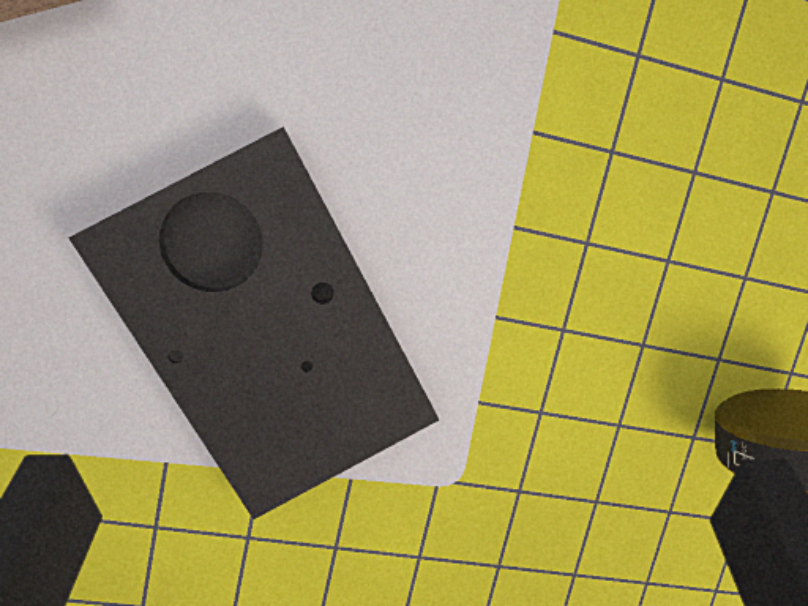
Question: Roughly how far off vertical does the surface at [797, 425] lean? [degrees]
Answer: 0

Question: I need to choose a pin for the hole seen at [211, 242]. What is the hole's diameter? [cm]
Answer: 5.4

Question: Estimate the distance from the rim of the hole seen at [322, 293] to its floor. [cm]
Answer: 1.2

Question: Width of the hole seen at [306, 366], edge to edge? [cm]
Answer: 0.7

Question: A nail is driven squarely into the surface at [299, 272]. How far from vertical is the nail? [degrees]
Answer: 0

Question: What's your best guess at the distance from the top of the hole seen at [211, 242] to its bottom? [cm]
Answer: 1.2

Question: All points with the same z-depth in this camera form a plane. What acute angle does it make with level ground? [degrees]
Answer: 15

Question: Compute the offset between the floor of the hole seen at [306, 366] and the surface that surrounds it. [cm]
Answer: 0.6

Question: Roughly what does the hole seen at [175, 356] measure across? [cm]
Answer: 0.8

